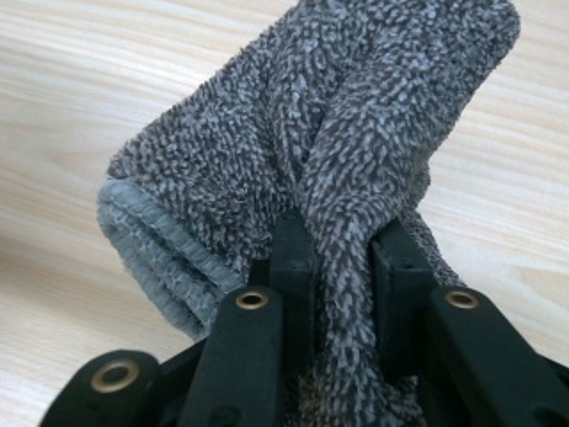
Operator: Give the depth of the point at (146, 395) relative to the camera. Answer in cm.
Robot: around 5.5 cm
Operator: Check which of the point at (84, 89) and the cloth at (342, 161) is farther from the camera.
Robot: the point at (84, 89)
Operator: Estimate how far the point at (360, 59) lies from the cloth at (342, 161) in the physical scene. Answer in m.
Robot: around 0.028 m
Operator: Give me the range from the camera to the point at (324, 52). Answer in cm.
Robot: around 9.5 cm
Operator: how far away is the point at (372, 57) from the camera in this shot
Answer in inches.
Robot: around 3.7 in
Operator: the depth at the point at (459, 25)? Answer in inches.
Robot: around 3.7 in
